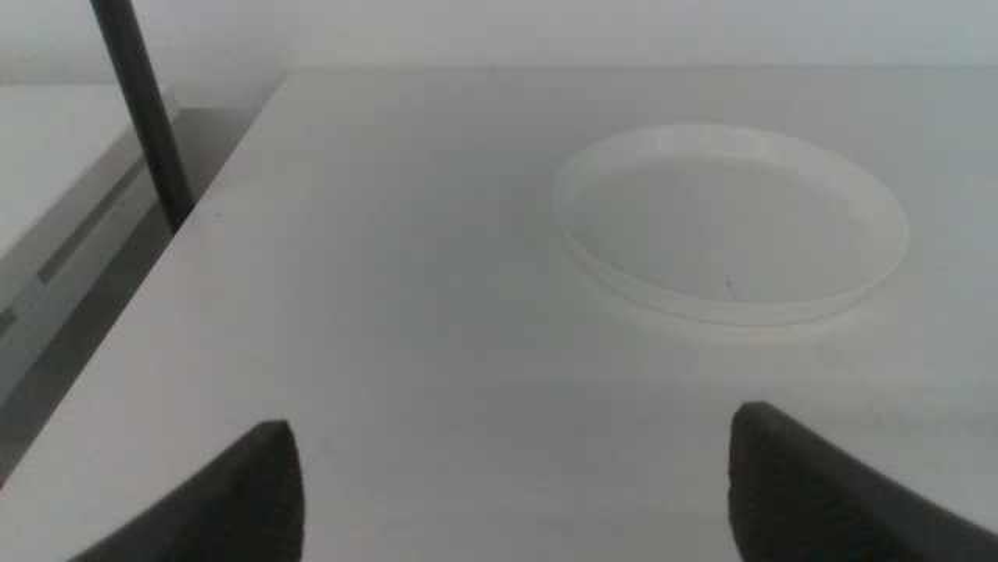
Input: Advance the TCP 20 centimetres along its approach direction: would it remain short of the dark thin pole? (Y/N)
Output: Y
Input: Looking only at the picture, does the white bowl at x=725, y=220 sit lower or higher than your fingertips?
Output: higher
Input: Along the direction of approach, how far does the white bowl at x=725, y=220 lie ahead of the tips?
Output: 28.4 centimetres
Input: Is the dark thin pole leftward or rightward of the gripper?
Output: left
